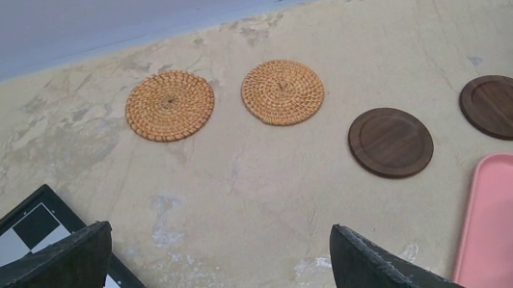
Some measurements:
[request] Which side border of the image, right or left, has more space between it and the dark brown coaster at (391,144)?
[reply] Left.
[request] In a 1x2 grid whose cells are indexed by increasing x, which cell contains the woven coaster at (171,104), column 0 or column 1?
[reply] Column 0.
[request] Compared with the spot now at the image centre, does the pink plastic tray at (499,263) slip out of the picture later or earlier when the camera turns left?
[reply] Earlier.
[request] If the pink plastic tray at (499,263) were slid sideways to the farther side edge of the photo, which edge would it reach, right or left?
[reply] Left.
